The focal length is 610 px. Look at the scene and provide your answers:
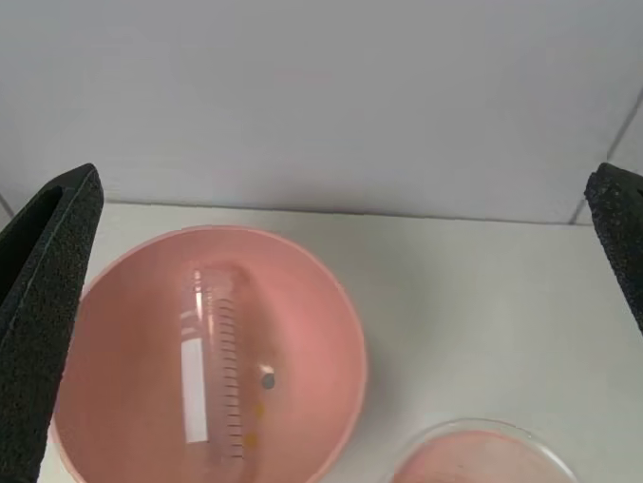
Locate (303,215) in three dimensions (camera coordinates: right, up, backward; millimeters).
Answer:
(-13, 19, -429)

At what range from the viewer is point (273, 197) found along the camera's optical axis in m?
0.418

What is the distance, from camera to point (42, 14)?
0.292m

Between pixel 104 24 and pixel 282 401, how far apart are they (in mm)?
222

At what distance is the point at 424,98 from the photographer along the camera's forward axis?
0.332 metres

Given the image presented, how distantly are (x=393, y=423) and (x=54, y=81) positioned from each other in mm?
270

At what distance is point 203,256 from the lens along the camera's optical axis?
342 millimetres

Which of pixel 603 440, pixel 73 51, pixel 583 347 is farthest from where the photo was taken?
pixel 583 347

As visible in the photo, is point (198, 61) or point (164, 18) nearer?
point (164, 18)

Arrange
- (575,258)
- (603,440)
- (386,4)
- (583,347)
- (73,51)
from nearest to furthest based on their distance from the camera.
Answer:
(386,4)
(73,51)
(603,440)
(583,347)
(575,258)

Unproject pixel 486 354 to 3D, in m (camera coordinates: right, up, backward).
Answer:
(0.099, -0.067, -0.377)

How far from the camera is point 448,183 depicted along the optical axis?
1.300 ft

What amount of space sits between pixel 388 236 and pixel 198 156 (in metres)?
0.138

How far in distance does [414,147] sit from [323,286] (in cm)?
11.0

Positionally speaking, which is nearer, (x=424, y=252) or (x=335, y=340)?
(x=335, y=340)

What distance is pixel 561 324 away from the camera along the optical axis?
0.387 metres

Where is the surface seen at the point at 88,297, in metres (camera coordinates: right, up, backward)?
(-0.118, -0.028, -0.307)

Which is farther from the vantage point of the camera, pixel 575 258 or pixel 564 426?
pixel 575 258

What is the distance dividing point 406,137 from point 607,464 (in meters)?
0.209

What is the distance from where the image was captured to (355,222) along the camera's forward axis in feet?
1.402

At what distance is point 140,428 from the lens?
1.081 ft

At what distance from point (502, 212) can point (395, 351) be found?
12.4 centimetres

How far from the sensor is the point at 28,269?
87 millimetres
